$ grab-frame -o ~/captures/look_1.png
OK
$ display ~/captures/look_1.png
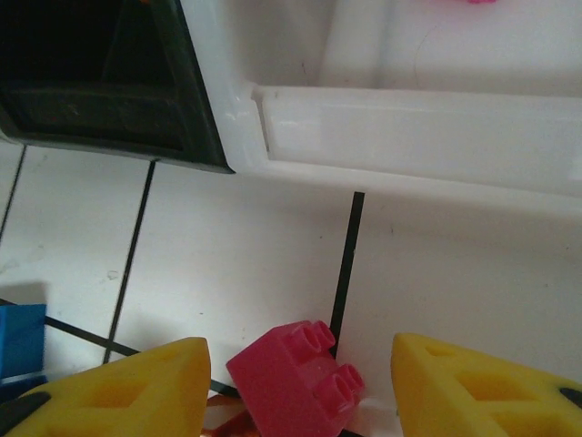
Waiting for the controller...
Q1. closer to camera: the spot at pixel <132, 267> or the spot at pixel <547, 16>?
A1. the spot at pixel <547, 16>

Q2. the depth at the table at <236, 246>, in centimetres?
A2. 14.5cm

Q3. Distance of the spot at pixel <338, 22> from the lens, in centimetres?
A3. 13.8cm

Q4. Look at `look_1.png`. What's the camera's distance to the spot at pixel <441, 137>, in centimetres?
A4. 8.4cm

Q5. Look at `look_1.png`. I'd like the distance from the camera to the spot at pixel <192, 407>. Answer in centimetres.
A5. 8.0cm

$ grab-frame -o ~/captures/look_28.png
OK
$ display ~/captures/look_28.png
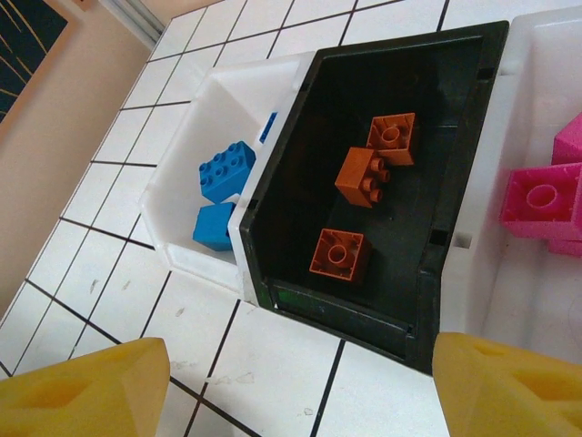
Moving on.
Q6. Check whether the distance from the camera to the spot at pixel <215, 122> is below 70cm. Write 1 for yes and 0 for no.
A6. 1

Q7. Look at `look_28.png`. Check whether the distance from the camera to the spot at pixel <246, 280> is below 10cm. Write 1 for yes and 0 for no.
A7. 0

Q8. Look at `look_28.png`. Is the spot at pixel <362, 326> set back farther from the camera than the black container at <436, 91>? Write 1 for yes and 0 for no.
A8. 0

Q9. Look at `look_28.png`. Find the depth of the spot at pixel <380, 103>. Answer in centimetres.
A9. 26.4cm

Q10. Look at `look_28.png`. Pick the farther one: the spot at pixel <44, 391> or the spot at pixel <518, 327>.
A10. the spot at pixel <518, 327>

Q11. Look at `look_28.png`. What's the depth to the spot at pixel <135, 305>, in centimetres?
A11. 36.8cm

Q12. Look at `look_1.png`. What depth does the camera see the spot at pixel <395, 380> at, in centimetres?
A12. 9.0cm

